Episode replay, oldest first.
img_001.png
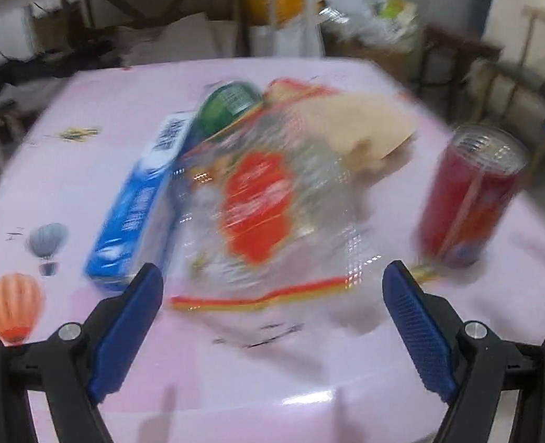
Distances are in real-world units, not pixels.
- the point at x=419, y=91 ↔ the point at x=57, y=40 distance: 1897 millimetres.
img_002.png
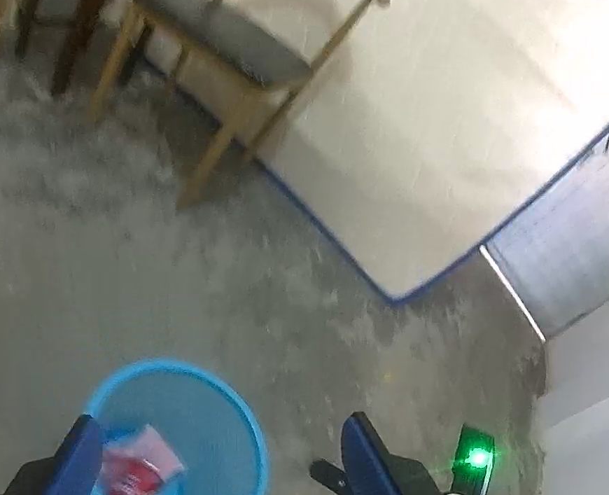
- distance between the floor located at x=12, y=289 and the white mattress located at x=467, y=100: 1168 millimetres.
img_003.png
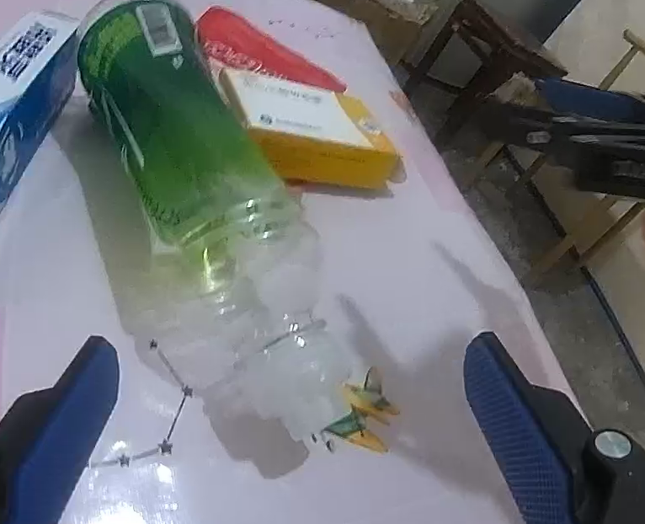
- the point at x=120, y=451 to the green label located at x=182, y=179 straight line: 106 millimetres.
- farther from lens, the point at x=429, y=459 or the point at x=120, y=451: The point at x=429, y=459.
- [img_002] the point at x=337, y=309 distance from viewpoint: 1183 millimetres.
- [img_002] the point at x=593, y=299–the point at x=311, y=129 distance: 1986 millimetres.
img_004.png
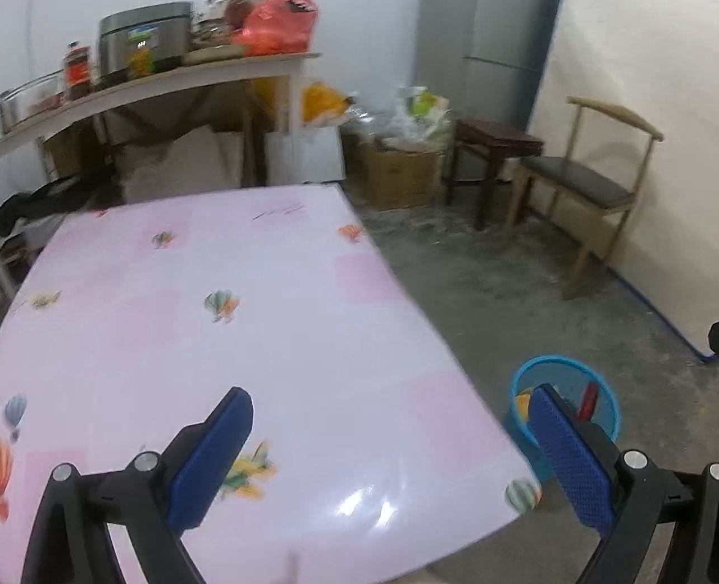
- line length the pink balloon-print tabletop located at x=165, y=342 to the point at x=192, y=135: 1193 millimetres.
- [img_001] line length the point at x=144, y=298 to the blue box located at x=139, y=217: 122 millimetres.
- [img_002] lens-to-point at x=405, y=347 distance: 1286 millimetres.
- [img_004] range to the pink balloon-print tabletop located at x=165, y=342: 314 millimetres.
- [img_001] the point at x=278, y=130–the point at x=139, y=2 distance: 1687 millimetres.
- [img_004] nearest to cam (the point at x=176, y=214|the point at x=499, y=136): The point at x=176, y=214.
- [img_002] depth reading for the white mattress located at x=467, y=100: 1085 millimetres.
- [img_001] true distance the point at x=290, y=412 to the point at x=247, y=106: 220 millimetres.
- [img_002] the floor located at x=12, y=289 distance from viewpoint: 631 millimetres.
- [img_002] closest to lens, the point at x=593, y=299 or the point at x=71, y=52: The point at x=71, y=52.
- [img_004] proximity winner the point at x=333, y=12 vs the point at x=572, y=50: The point at x=572, y=50.
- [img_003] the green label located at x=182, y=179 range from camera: 191 millimetres.
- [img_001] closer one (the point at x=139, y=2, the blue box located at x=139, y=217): The blue box located at x=139, y=217.
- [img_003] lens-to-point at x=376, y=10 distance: 1406 millimetres.
